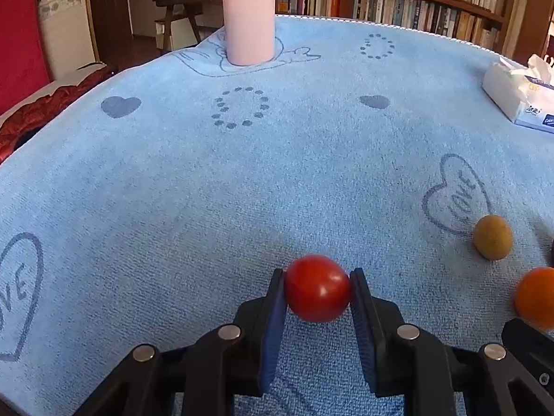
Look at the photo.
In this photo, of the cherry tomato and the pink tumbler, the more distant one is the pink tumbler.
The estimated distance from the cherry tomato at (318,288) to the pink tumbler at (248,3) is 32 cm.
Edge to edge, the cherry tomato spans 3 cm.
